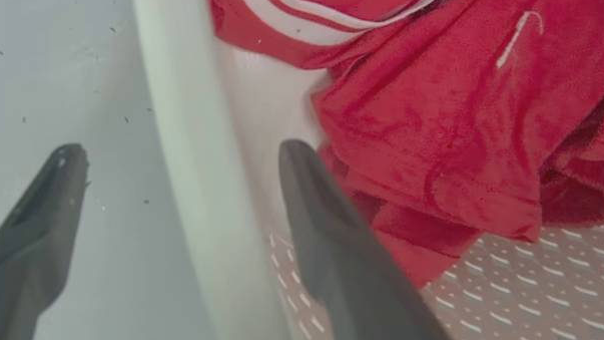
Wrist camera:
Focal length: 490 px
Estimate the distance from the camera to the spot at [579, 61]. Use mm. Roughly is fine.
225 mm from the camera.

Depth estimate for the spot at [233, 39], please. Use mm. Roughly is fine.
229 mm or so.

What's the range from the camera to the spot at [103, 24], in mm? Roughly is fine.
227 mm from the camera.

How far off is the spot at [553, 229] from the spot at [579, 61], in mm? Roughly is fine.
Somewhere around 81 mm.

